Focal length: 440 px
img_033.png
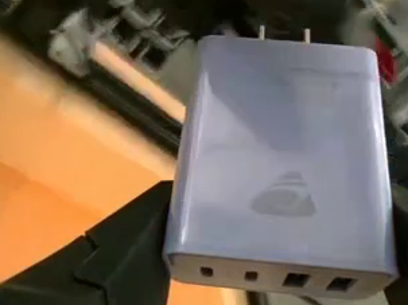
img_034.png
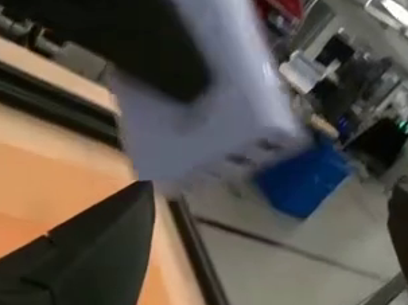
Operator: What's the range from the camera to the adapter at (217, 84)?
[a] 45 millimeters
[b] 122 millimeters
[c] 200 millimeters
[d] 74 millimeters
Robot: b
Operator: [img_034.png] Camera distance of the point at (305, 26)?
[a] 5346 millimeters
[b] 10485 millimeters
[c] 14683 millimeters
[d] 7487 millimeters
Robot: a
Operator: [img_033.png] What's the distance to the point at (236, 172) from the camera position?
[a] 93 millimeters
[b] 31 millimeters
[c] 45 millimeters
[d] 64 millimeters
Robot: a
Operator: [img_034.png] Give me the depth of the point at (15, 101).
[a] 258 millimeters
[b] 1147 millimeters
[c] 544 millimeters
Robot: c
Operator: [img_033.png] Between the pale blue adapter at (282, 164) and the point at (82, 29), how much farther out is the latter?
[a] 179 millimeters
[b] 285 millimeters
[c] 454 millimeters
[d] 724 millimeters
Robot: c
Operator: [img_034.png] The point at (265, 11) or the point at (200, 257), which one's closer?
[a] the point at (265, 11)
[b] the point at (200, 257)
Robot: b
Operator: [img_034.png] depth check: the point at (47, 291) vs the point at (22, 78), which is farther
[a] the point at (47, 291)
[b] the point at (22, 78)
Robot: b
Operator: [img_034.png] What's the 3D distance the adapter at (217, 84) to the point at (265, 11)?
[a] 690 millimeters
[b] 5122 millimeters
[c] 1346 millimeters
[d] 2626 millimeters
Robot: b
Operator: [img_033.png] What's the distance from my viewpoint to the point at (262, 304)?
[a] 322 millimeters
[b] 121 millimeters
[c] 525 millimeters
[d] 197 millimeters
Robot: c
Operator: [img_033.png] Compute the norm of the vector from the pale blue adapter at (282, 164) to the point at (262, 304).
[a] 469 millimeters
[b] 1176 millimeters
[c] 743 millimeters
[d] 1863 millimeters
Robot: a
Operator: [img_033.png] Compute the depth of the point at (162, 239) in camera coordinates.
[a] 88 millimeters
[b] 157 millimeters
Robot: a
